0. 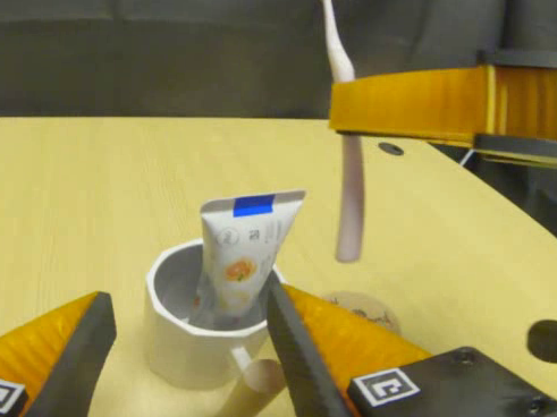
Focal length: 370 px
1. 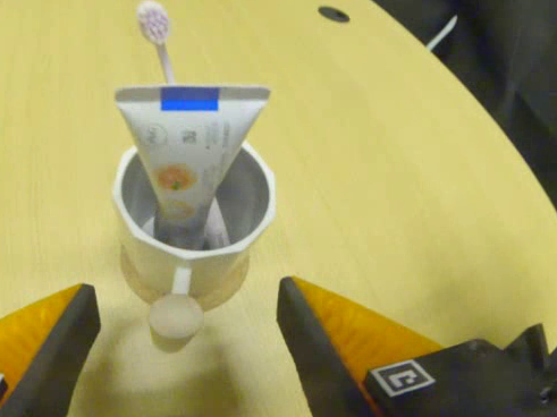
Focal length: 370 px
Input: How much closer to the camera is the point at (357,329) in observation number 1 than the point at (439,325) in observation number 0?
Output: 21.2 centimetres
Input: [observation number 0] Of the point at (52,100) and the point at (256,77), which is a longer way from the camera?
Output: The point at (256,77)
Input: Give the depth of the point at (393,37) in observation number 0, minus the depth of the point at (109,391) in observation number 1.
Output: 43.7 centimetres
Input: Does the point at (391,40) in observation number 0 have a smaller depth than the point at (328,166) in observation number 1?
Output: No
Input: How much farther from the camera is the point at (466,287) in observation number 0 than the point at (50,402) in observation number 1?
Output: 31.4 centimetres
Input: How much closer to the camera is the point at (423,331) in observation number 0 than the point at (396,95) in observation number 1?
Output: 15.3 centimetres
